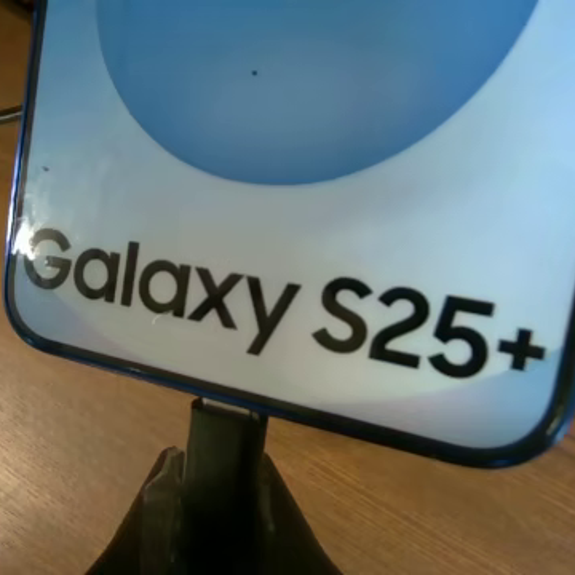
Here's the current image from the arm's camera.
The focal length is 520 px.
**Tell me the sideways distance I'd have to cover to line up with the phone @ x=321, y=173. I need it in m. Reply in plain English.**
Around 0.012 metres right.

